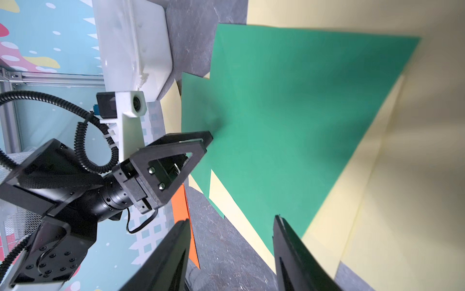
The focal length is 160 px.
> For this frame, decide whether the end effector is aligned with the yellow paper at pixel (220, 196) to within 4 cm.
No.
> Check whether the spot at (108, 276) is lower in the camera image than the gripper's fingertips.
Yes.
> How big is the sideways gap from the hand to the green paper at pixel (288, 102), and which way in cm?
Relative to the jaws, the side-to-side position of the green paper at pixel (288, 102) is 4.9 cm to the right.
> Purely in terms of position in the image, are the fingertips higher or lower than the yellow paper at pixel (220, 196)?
The fingertips are lower in the image.
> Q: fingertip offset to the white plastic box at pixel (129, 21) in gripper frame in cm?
Reaching the white plastic box means the fingers travel 19.6 cm to the left, 14.0 cm up and 31.6 cm forward.
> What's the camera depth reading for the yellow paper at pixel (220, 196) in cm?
Looking through the camera, the yellow paper at pixel (220, 196) is about 25.9 cm away.
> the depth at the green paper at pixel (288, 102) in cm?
The depth at the green paper at pixel (288, 102) is 13.8 cm.
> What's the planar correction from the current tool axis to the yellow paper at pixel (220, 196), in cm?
The sideways and vertical offset from the gripper's axis to the yellow paper at pixel (220, 196) is 1.5 cm to the left and 10.2 cm down.
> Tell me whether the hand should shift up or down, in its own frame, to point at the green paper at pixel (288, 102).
To aim directly at the green paper at pixel (288, 102), the end effector must shift, in its own frame, up.
